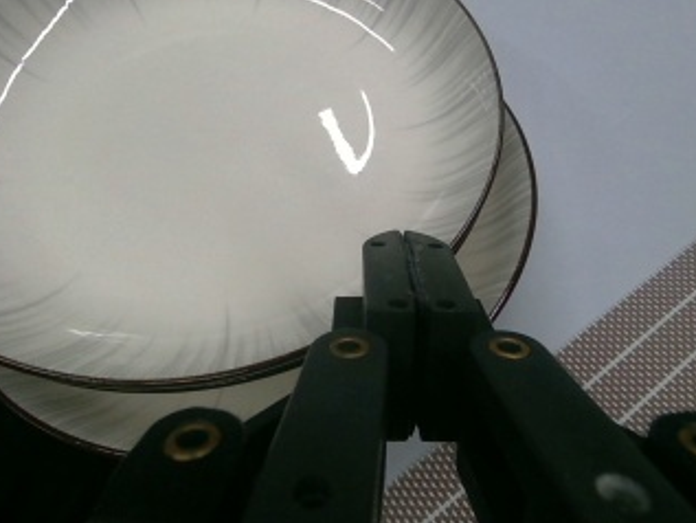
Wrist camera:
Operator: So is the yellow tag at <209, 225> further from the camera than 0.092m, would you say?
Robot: I can't spot any yellow tag.
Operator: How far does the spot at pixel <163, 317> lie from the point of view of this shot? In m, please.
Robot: Estimated at 0.155m.
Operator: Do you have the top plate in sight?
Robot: yes
